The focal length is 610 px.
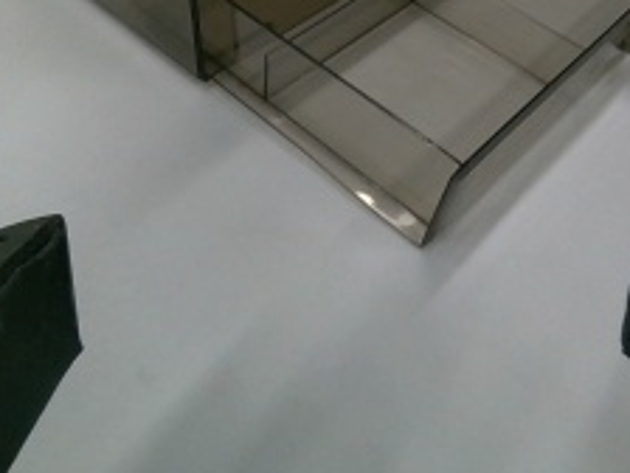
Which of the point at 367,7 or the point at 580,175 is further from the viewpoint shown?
the point at 367,7

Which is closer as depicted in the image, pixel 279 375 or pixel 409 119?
pixel 279 375

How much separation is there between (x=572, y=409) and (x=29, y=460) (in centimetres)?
11.9

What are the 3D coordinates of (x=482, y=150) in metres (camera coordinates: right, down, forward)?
(0.037, -0.019, 0.138)

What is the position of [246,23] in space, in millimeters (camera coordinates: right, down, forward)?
(-19, -59, 167)

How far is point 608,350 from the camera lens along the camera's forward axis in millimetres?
152

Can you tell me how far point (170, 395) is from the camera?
5.41 inches

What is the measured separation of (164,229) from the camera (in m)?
0.160

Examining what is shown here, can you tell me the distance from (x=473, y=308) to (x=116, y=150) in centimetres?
10.7

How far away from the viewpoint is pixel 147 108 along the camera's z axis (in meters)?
0.182

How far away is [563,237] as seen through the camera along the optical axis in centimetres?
16.9

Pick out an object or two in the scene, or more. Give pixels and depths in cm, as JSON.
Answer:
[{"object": "smoky drawer cabinet", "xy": [324, 18], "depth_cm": 21.1}]

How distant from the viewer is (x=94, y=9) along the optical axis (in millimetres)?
205

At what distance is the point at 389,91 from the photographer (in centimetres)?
19.3

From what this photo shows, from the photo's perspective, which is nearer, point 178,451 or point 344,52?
point 178,451

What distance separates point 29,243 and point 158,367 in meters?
0.072

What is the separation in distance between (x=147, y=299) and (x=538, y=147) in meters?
0.122

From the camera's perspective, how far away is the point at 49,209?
161mm
